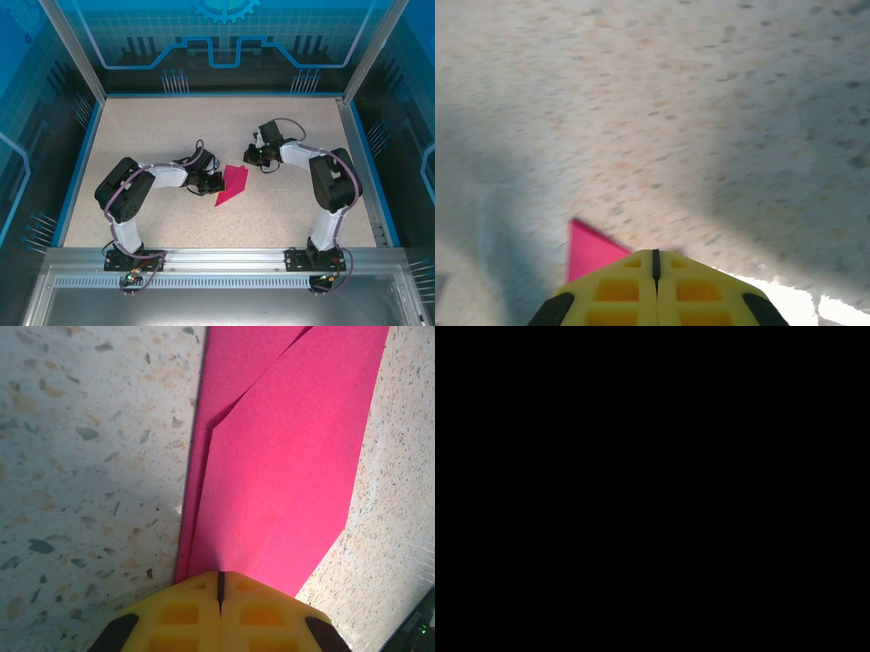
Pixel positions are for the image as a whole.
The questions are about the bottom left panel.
Distance from the fingertips to the paper near (284, 462): 5.0 cm.
